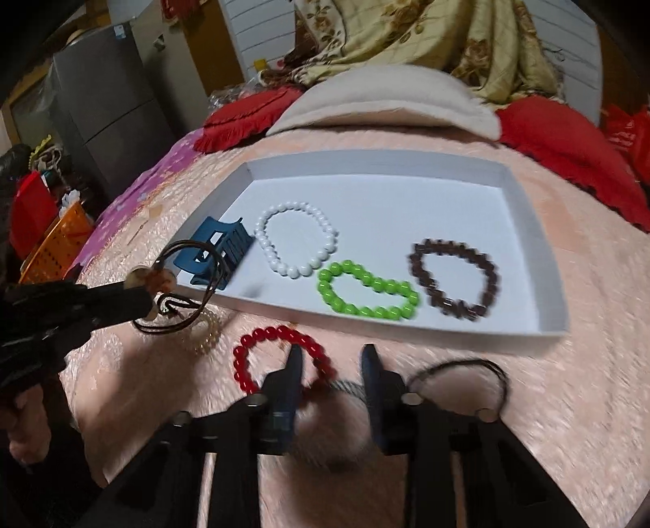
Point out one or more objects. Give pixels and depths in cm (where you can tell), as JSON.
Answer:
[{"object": "pale charm", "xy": [139, 278], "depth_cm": 11.8}, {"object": "white shallow box", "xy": [528, 341], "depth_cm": 10.6}, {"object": "white bead bracelet", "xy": [297, 244]}, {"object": "red bead bracelet", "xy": [280, 353]}]

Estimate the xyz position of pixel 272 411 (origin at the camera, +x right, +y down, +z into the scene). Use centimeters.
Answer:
(-1.8, 4.1, 7.5)

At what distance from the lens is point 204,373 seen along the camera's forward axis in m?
0.160

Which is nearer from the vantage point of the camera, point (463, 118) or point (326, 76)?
point (463, 118)

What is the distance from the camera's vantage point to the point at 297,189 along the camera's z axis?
0.926ft

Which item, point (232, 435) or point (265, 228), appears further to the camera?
point (265, 228)

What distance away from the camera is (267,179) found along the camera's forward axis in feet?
1.047

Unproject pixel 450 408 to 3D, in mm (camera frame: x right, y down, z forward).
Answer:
(69, 67, 116)

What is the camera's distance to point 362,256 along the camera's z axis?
0.194 meters

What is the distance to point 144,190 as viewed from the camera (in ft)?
1.691

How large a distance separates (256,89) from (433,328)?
1.087 meters

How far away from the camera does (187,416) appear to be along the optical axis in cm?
6.6

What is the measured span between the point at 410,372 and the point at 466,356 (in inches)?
1.48

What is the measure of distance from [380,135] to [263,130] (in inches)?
9.91

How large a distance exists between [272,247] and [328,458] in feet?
0.569

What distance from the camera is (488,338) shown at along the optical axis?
0.377 ft

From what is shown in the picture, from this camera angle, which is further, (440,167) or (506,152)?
(506,152)

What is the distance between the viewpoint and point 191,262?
20.0 cm
